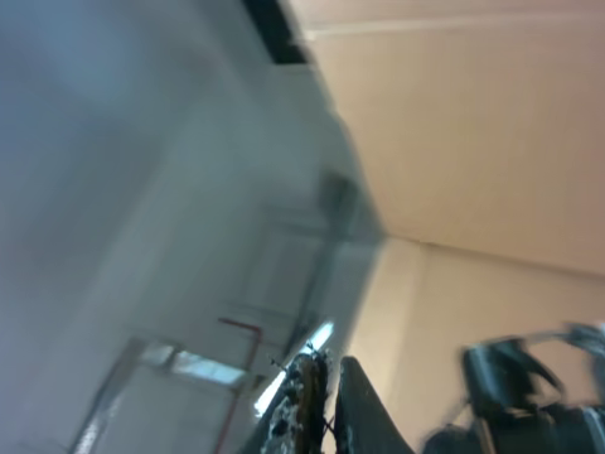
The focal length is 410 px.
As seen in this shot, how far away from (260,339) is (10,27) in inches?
121.29

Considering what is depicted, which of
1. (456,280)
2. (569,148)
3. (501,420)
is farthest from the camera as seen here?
(456,280)

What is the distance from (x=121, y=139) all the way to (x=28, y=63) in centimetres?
65.5

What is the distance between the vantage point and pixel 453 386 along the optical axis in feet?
3.317

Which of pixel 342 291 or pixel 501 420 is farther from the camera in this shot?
pixel 342 291

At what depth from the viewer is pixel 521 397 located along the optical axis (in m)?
0.372

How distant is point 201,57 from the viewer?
309.9cm

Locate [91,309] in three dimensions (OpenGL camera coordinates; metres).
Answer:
(-1.364, -0.536, -2.766)

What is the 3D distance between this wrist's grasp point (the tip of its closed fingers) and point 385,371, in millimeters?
1092

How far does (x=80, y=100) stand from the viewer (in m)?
2.518

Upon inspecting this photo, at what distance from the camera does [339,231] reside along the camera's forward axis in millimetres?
4435

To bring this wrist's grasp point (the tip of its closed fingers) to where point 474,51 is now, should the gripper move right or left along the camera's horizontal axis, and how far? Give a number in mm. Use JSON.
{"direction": "right", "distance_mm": 207}

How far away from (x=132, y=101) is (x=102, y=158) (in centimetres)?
42.7

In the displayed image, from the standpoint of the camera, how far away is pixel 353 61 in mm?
591

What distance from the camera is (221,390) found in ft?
12.419

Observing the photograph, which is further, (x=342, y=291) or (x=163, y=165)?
(x=342, y=291)

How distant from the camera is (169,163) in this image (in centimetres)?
312.6

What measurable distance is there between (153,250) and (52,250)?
0.697 metres

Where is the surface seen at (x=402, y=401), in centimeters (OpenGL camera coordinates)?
(26.1, -45.4, -104.4)

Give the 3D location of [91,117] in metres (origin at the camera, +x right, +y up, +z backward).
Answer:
(-1.286, 0.669, -2.601)

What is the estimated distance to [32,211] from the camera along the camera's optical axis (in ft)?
7.962

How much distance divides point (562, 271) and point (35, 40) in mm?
2663

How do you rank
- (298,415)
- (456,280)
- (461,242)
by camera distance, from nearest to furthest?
(298,415)
(461,242)
(456,280)

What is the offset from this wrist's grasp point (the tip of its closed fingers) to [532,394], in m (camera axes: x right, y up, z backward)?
(0.212, -0.125, -0.277)

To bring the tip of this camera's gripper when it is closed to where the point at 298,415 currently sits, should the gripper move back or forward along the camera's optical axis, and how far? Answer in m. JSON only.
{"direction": "back", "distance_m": 0.029}

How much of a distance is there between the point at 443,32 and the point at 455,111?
0.149 meters
